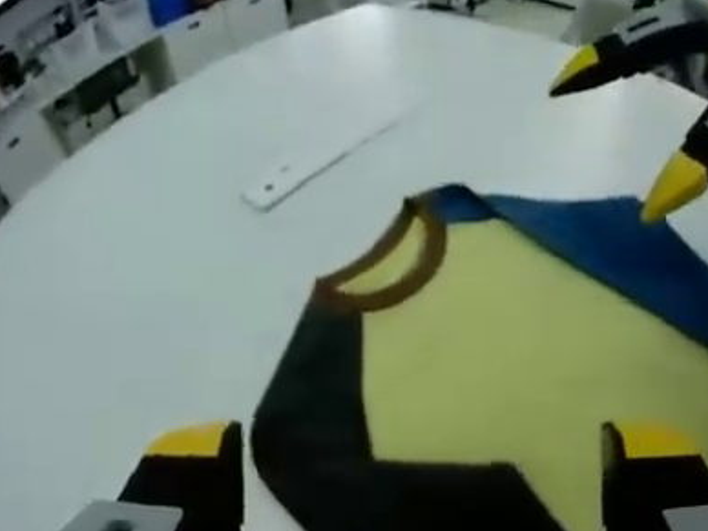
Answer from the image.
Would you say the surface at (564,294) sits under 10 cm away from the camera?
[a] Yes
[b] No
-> b
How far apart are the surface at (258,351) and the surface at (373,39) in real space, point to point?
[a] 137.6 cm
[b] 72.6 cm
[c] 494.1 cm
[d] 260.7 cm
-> b
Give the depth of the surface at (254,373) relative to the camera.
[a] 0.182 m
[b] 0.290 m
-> b
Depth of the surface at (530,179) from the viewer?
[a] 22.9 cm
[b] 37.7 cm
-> b
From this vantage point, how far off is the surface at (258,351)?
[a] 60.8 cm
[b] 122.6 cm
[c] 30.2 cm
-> c
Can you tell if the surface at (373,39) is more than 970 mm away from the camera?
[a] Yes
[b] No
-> b
